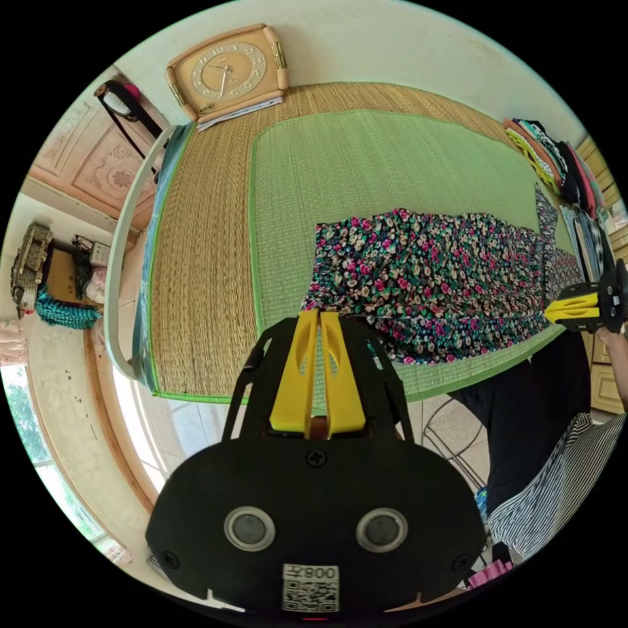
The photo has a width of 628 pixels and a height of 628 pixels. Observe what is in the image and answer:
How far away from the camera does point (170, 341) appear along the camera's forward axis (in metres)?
0.346

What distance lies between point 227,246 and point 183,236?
0.491ft

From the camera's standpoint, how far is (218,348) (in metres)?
0.333

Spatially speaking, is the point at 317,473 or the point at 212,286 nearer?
the point at 317,473

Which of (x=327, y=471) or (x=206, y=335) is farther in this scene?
(x=206, y=335)

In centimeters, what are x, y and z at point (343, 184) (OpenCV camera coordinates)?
(5.6, -28.5, 32.6)

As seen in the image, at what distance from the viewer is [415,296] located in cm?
28.1

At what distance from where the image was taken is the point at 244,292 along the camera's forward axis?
0.335 metres

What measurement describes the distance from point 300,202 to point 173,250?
0.331m

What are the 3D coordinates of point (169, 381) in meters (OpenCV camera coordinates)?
(-0.349, 0.143, 0.340)

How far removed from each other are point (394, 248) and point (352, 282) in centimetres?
9.8

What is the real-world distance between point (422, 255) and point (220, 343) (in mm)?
415

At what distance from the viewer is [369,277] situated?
11.45 inches

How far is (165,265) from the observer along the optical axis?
14.09 inches

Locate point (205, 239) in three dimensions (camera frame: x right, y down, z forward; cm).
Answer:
(-25.5, -18.4, 35.3)

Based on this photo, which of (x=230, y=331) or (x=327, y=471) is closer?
(x=327, y=471)

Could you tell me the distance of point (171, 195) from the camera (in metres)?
0.371

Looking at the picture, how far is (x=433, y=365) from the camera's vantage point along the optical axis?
0.278 m

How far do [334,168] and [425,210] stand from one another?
21.7cm

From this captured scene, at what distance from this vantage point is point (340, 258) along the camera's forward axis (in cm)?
30.0

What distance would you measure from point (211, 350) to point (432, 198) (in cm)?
57.3
